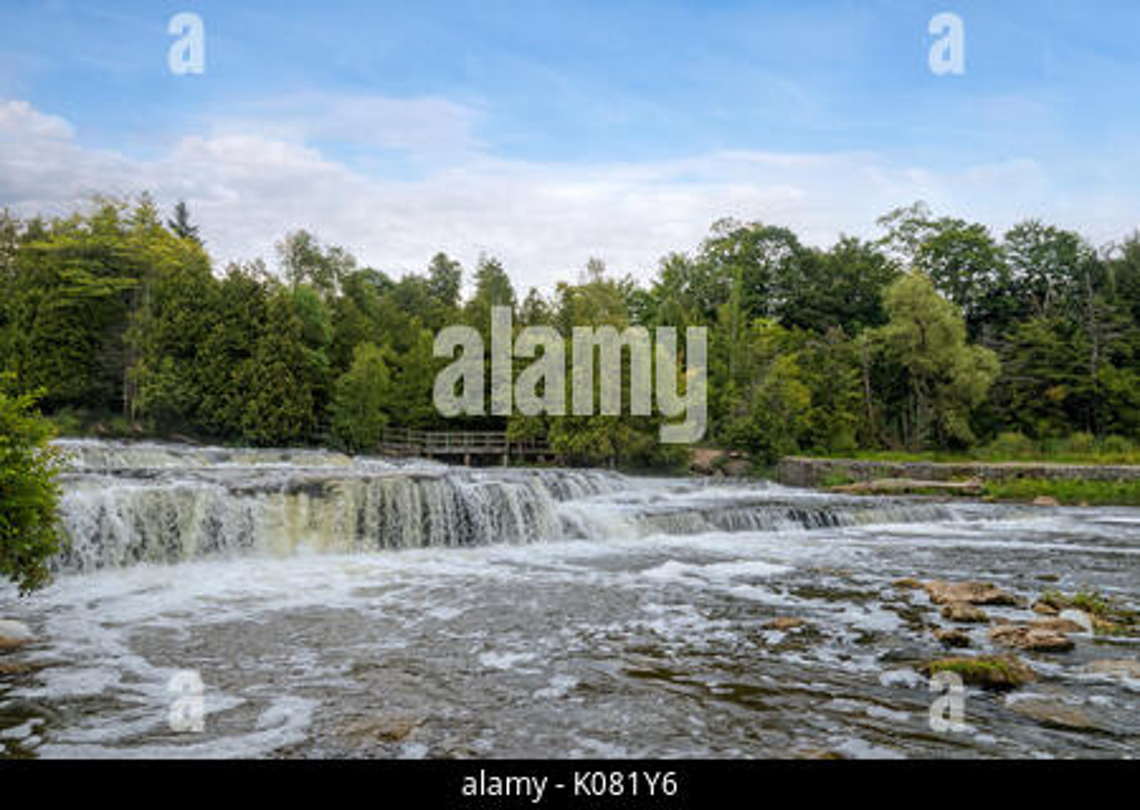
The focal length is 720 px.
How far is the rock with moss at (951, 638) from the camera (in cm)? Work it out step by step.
Opposite edges: (933, 637), (971, 638)
Actual size ≈ 39.4 cm
Size in pixels = √((971 − 933)² + (638 − 637)²) = 38 px
Distance from the camera = focal length × actual size ÷ size in pixels = 720 × 39.4 ÷ 38 = 746.5 cm
